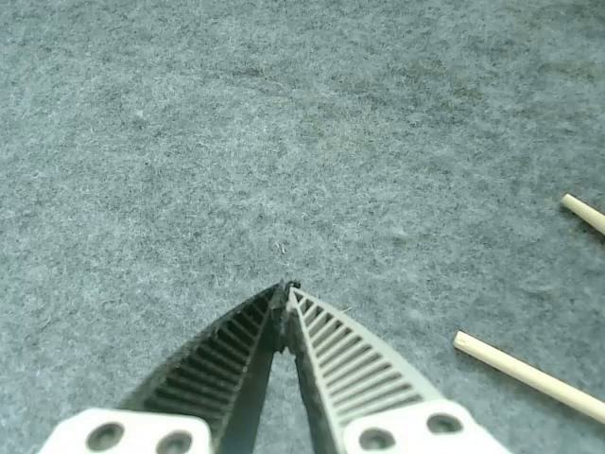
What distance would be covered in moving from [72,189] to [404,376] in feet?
0.57

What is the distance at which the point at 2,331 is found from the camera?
0.17 meters

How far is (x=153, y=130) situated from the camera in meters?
0.20

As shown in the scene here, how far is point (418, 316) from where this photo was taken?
0.15 meters

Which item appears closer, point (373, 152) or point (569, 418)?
point (569, 418)

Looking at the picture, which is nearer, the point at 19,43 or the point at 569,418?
the point at 569,418

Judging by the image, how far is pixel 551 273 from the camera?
149mm

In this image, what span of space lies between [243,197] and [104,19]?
13.9 centimetres

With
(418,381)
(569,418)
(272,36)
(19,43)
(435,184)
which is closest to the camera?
(418,381)

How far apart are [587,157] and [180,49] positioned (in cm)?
18.8

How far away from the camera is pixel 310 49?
0.20 meters

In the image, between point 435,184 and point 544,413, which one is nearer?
point 544,413

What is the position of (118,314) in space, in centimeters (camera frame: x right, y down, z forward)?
(-7.2, 3.5, 16.8)

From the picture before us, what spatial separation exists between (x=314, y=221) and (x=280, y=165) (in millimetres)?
30

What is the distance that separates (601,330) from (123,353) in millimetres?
169

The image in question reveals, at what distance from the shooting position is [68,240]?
184mm

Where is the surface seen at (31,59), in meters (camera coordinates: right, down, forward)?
(-0.145, -0.089, 0.229)

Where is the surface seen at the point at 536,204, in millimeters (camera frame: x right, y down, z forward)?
(87, -8, 159)

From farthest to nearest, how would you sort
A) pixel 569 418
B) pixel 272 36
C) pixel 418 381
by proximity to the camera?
pixel 272 36 → pixel 569 418 → pixel 418 381

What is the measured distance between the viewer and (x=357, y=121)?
0.18 m

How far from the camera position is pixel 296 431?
0.14 meters

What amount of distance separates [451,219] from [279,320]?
83 millimetres

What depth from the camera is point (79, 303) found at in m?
0.17
